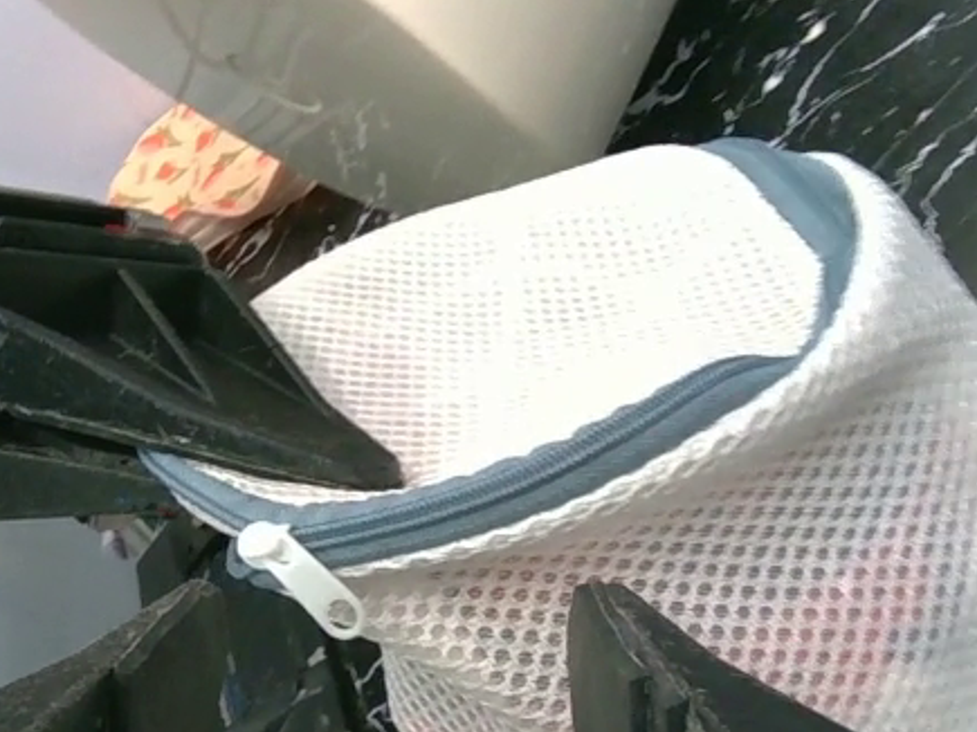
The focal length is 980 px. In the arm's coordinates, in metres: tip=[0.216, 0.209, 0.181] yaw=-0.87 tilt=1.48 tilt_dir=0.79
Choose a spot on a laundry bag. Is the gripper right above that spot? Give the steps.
Laundry bag: pixel (661, 351)
Going straight down, the gripper lands at: (481, 636)
Gap right in the image ≈ 0.025 m
Gap up in the image ≈ 0.065 m
Image right, in the arm's axes = (cos(yaw), sin(yaw)) = (cos(-0.87), sin(-0.87)) = (0.645, -0.764)
Image up, in the arm's axes = (-sin(yaw), cos(yaw)) = (0.764, 0.645)
Move = gap right · image right + gap up · image up = 0.025 · (0.645, -0.764) + 0.065 · (0.764, 0.645) = (0.066, 0.023) m
New position = tip + move = (0.216, 0.209) + (0.066, 0.023) = (0.282, 0.232) m
Length of the move = √(0.066² + 0.023²) = 0.070 m
Lined up (within 0.02 m)? 0.070 ≥ 0.02, so no
